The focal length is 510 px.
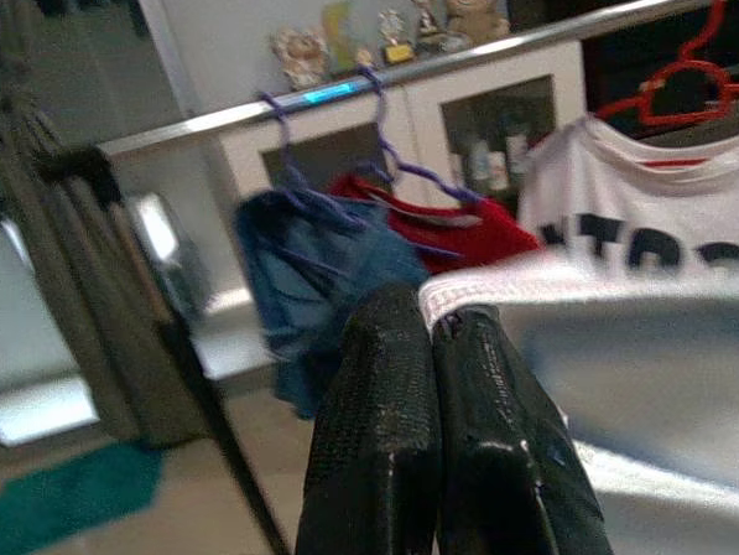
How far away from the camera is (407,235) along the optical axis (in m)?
0.479

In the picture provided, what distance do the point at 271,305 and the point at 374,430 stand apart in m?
0.443

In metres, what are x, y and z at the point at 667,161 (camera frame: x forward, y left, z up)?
(0.516, -0.312, 0.121)

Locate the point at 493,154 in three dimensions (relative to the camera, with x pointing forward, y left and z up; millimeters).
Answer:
(1027, -254, 253)

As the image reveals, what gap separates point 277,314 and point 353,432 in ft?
1.440

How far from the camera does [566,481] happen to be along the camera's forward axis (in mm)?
61

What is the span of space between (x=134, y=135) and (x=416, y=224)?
0.844 feet

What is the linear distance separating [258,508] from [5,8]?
1.158 metres

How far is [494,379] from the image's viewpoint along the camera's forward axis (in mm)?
67

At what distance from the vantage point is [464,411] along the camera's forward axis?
0.064 meters

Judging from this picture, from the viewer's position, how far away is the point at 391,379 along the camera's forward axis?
0.219ft

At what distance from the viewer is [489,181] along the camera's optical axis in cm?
105.3

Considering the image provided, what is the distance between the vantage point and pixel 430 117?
0.936 meters

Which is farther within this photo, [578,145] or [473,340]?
[578,145]

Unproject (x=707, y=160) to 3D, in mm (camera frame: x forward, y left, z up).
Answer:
(498, -342, 118)

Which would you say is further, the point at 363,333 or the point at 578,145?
the point at 578,145

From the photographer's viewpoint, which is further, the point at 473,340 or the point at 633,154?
the point at 633,154

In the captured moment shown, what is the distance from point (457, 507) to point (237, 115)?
0.422 meters

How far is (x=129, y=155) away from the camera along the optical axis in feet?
1.418

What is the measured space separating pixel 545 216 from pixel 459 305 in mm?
546

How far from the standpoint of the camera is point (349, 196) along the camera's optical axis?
1.630 feet
